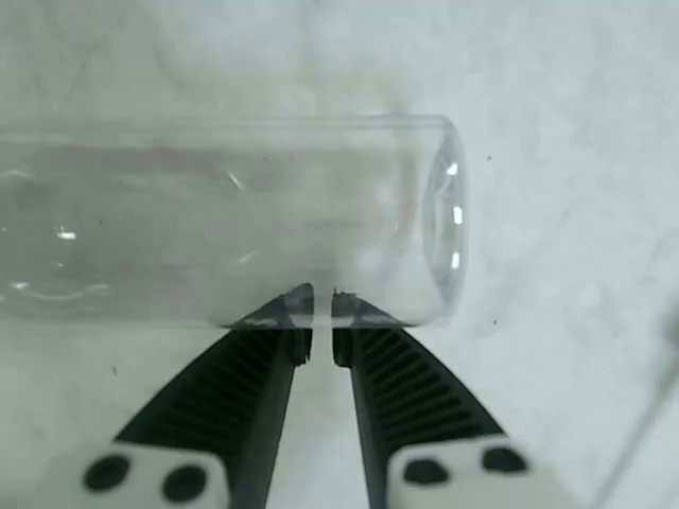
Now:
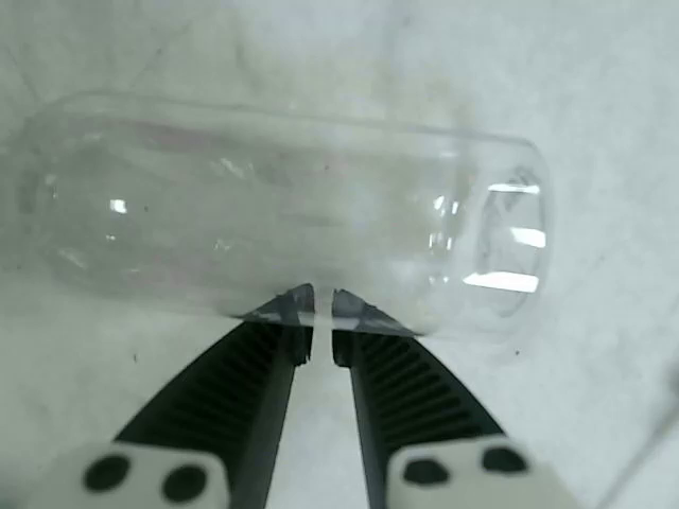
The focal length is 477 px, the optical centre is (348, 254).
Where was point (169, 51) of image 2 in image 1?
[91, 66]
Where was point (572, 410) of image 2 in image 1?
[565, 376]
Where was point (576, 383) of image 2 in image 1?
[564, 347]
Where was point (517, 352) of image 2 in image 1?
[494, 322]
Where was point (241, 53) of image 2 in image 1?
[161, 57]
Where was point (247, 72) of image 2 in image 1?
[170, 75]
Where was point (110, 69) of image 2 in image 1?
[40, 93]
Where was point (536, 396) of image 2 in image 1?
[523, 365]
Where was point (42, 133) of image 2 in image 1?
out of view
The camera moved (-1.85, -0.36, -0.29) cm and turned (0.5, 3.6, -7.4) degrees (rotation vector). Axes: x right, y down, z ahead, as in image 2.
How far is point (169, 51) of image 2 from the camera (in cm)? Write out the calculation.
Match in image 1: (91, 66)
Lens distortion: small
Corrected for the turn = (91, 66) rotated by (-0.5, -3.6, 7.4) degrees = (79, 30)
Disparity in x = 79 - 169 = -90 px
Pixels from centre = 79 - 348 = -269 px
Depth = (focal length * move right - pixels from centre * move ahead) / disparity = (477 * (-1.85) - (-269) * (-0.29)) / (-90) = (-882.45 - 78.01) / (-90) = -960.46 / (-90) = 10.7 cm
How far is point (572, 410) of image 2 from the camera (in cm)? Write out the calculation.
Match in image 1: (565, 376)
Lens distortion: small
Corrected for the turn = (565, 376) rotated by (-0.5, -3.6, 7.4) degrees = (513, 402)
Disparity in x = 513 - 572 = -59 px
Pixels from centre = 513 - 348 = 165 px
Depth = (focal length * move right - pixels from centre * move ahead) / disparity = (477 * (-1.85) - 165 * (-0.29)) / (-59) = (-882.45 - (-47.85)) / (-59) = -834.6 / (-59) = 14.1 cm
